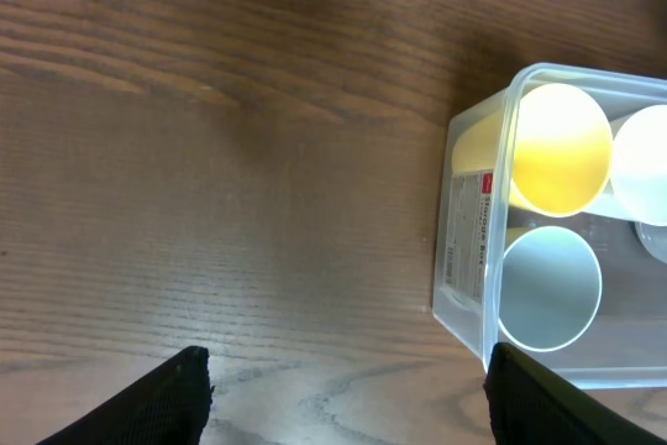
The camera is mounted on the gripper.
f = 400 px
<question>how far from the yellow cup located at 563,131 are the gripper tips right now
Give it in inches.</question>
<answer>9.0 in</answer>
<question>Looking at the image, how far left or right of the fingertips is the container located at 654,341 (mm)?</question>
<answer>right 279 mm</answer>
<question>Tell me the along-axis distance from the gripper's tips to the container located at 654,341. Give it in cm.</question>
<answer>20.7 cm</answer>
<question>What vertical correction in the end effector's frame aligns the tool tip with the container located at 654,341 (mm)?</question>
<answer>down 176 mm</answer>
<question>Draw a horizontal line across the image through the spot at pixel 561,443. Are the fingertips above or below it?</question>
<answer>above</answer>
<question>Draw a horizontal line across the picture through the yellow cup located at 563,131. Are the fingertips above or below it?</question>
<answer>below</answer>
